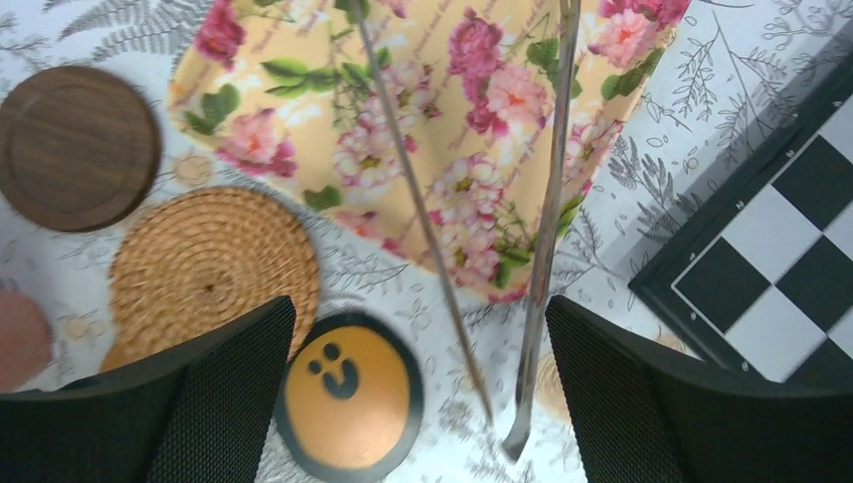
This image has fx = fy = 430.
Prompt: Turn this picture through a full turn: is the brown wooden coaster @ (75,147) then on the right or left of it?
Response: Left

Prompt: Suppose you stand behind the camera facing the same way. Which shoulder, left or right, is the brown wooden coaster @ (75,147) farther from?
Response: Right

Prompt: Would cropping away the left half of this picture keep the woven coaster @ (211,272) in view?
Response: No

